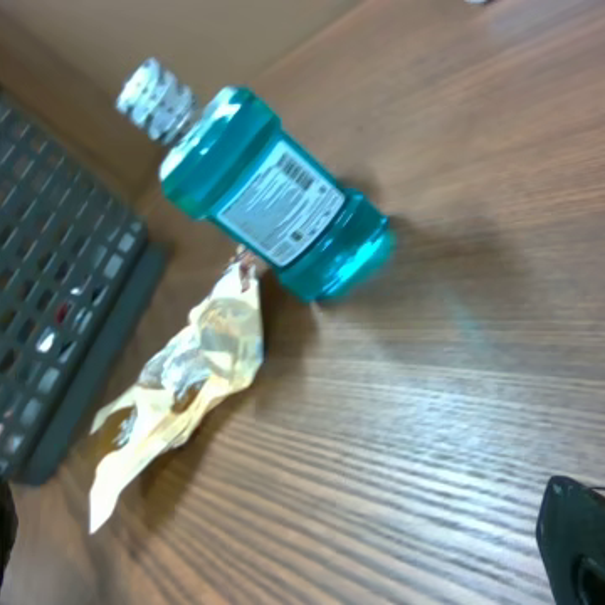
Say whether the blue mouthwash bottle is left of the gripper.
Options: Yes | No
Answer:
Yes
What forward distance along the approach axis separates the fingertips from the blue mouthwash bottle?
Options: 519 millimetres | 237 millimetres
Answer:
237 millimetres
